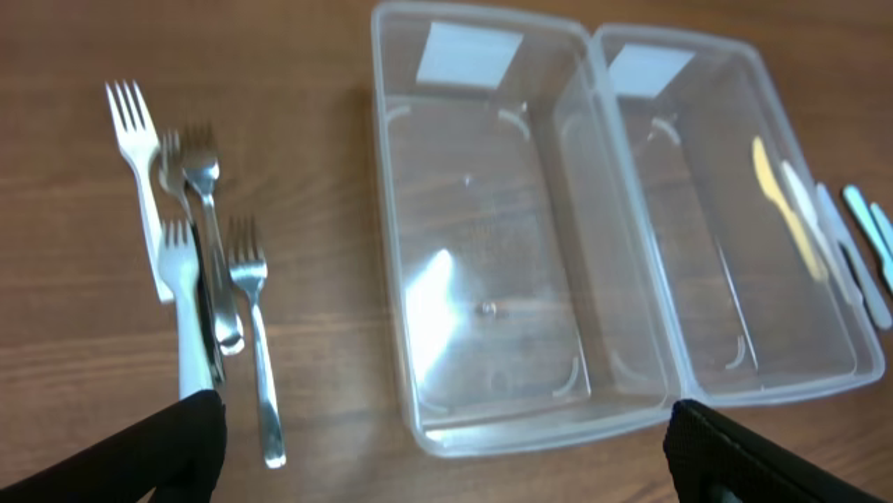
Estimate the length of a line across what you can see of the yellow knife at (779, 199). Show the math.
True size ~ 14.0 cm
Edges: (752, 145), (819, 280)
Apparent size = sqrt((819 - 752)**2 + (280 - 145)**2) = 151 px
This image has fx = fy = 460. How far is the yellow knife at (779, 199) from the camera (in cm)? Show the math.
Depth = focal length * true size / apparent size = 460 * 14.0 / 151 = 42.6 cm
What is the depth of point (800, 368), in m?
0.42
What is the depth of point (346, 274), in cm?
35.9
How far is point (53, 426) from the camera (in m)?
0.28
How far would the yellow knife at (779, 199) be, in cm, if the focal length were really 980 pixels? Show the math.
Depth = focal length * true size / apparent size = 980 * 14.0 / 151 = 90.9 cm
